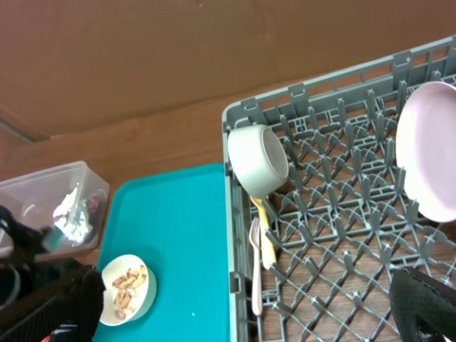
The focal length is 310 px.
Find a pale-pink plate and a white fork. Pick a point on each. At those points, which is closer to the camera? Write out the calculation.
Pale-pink plate: pixel (444, 146), depth ≈ 41.5 cm
White fork: pixel (256, 271), depth ≈ 49.8 cm
Comparison: 41.5 < 49.8
Answer: pale-pink plate
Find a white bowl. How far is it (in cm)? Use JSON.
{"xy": [258, 157], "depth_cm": 43.3}
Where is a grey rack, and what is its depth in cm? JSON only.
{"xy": [344, 313], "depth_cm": 44.5}
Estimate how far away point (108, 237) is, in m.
0.670
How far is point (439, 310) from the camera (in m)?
0.072
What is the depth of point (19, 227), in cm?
43.4
